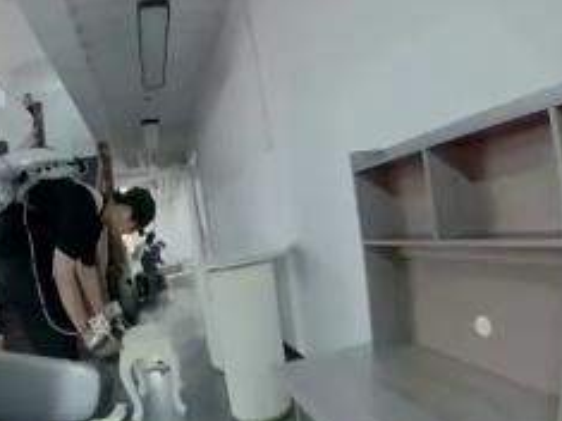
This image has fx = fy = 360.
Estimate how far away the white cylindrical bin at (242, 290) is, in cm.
153.4
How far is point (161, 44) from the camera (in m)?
2.023
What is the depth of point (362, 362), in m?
0.930
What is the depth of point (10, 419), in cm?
11.5
